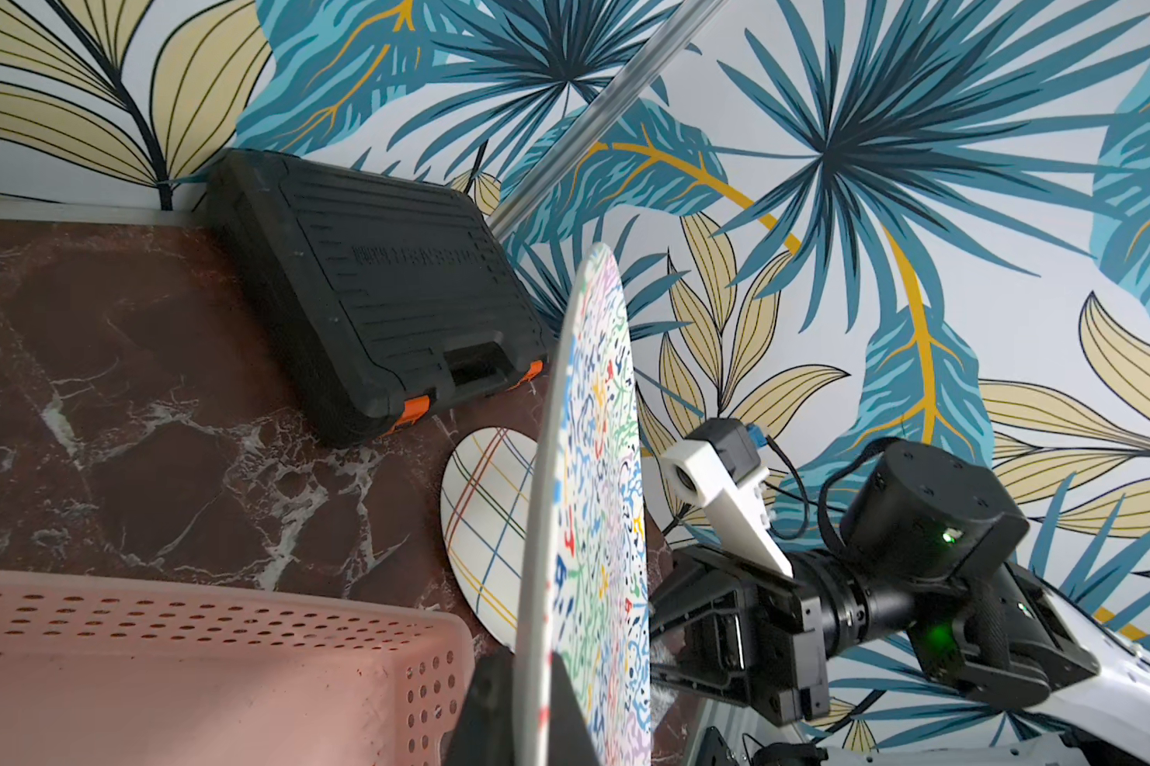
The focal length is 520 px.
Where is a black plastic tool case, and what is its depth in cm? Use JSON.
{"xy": [380, 283], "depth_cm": 52.4}
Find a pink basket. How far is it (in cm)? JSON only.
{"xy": [80, 710], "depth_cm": 28.4}
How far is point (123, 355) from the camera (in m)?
0.393
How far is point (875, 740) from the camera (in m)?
0.768
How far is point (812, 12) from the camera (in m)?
0.655
